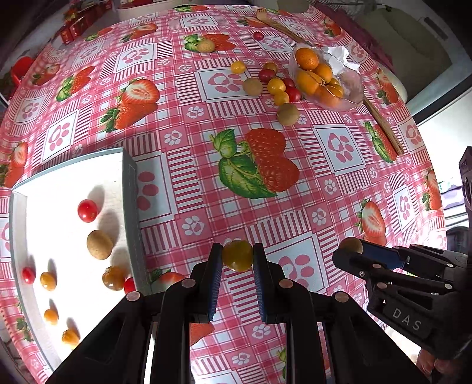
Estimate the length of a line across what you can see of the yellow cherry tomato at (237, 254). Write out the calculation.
True size ≈ 2.2 cm
Edge pixels: (237, 238), (237, 272)
Apparent size = 272 - 238 = 34 px
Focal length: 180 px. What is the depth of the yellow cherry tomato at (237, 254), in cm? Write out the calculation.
Distance from the camera = focal length × true size / apparent size = 180 × 2.2 / 34 = 11.6 cm
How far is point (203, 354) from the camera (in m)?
0.132
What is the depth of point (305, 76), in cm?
17.1
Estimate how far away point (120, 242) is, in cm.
14.0
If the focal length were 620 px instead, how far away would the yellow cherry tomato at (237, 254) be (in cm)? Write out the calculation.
Distance from the camera = focal length × true size / apparent size = 620 × 2.2 / 34 = 40.1 cm
